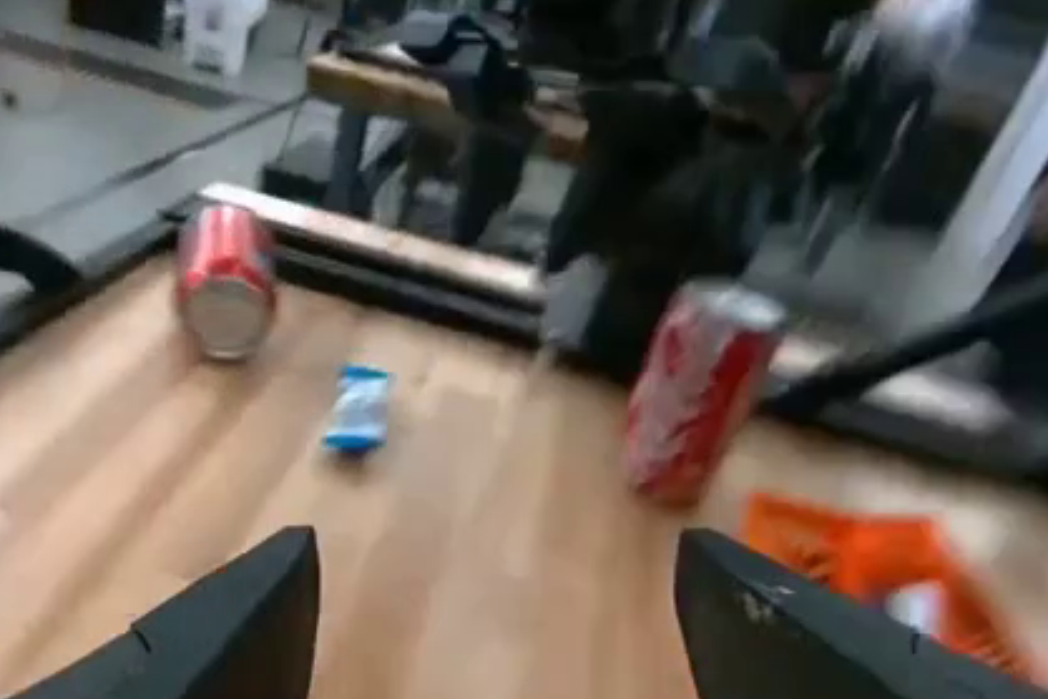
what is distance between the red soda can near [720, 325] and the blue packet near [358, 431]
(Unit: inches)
I'd say 8.1 inches.
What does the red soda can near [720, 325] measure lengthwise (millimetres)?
It measures roughly 129 millimetres.
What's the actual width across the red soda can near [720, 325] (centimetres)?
Just about 6.2 centimetres.
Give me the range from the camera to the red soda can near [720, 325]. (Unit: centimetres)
Around 43.2 centimetres.
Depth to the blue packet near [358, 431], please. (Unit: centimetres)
46.2 centimetres.
